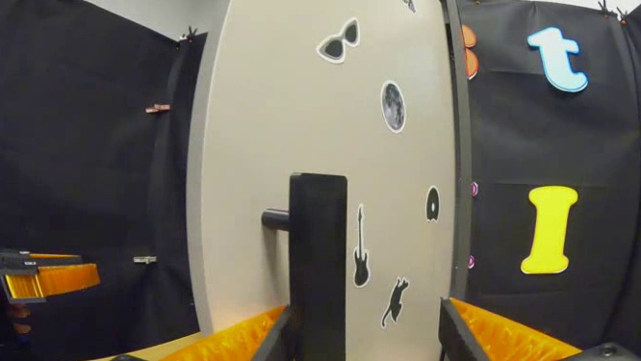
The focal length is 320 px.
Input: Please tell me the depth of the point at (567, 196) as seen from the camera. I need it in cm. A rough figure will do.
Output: Around 70 cm
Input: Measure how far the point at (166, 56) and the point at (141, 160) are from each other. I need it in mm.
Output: Around 570 mm
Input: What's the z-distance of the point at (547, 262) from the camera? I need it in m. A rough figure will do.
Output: Around 0.72 m
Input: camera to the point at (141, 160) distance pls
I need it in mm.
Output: Around 1172 mm
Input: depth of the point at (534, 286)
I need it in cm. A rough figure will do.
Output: Around 73 cm
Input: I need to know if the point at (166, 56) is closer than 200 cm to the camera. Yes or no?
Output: Yes
